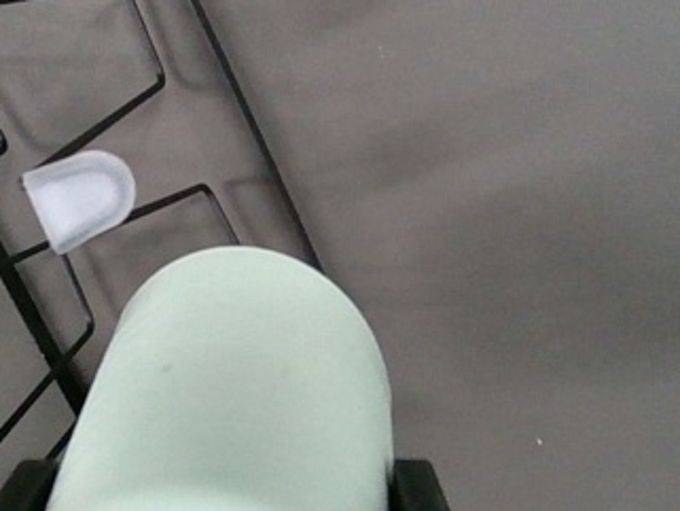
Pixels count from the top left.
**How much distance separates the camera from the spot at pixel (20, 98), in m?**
0.333 metres

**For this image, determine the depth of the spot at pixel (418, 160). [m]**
0.337 metres

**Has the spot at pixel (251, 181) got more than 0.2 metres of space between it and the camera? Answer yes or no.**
yes

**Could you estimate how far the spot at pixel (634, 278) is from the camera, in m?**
0.351 metres

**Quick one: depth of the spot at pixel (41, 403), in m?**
0.376 metres

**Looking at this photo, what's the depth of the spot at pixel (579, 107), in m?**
0.329 metres

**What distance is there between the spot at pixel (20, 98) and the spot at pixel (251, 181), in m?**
0.104 metres

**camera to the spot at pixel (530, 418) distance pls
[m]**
0.373 metres

